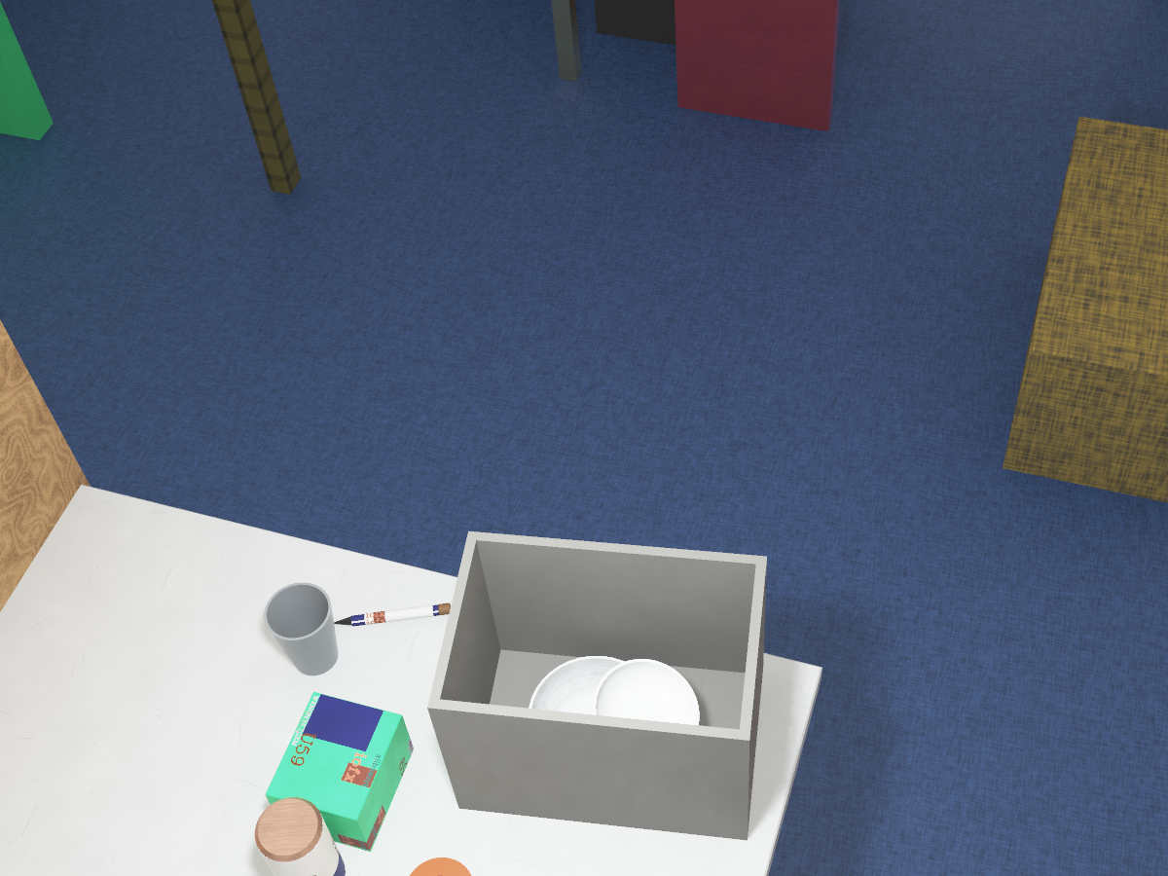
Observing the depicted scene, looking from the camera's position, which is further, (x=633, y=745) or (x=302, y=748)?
(x=302, y=748)

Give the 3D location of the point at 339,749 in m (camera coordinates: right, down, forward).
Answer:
(-0.250, 0.318, 1.610)

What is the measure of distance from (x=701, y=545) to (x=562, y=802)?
3.338ft

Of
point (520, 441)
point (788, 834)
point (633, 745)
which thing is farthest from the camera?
point (520, 441)

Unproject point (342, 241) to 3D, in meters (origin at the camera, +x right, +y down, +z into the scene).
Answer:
(-0.469, -0.380, 3.062)

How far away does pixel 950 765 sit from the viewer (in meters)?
2.304

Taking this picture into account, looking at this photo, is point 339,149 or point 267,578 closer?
point 267,578

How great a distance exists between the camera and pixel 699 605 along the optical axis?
63.76 inches

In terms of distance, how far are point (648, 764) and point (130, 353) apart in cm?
174.8

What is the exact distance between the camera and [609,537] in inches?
102.09

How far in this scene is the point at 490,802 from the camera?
1621mm

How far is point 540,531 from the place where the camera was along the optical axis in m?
2.610

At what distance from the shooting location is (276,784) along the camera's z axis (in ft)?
5.219

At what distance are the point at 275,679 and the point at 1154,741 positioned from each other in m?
1.309

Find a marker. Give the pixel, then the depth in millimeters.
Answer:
(396, 615), 1782 millimeters

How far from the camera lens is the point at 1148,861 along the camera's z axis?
7.201ft

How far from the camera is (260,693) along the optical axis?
1.746 meters

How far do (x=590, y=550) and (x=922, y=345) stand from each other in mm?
1393

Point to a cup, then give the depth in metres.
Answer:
(302, 619), 1.756 metres
